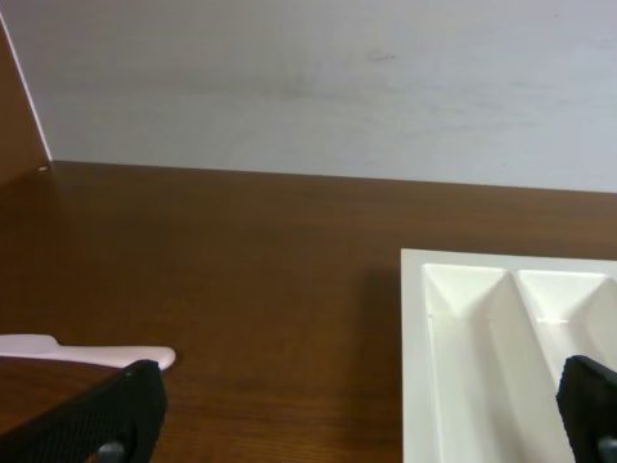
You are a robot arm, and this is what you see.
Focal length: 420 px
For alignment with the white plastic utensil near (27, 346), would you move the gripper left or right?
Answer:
The answer is left.
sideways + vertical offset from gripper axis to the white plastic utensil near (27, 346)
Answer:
You'd move 262 mm left and 148 mm down.
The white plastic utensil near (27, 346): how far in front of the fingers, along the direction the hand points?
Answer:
Around 177 mm forward.
